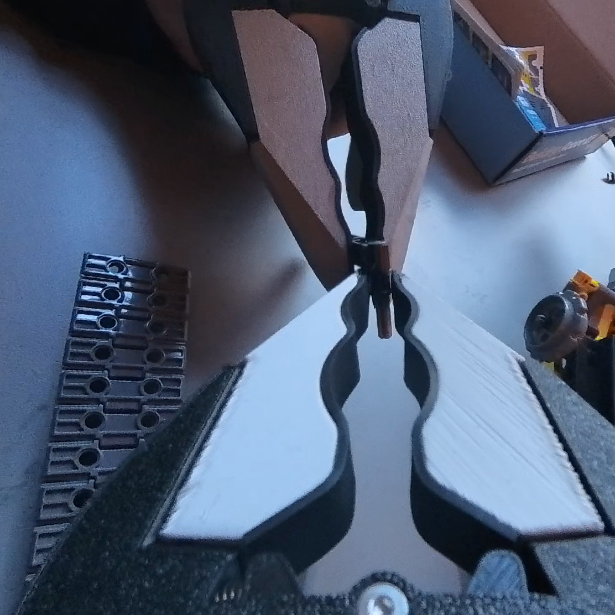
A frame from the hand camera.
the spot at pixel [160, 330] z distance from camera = 0.19 meters.
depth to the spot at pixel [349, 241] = 0.15 meters.
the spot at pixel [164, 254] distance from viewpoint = 0.21 meters.
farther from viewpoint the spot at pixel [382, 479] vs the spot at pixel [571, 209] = The spot at pixel [571, 209].
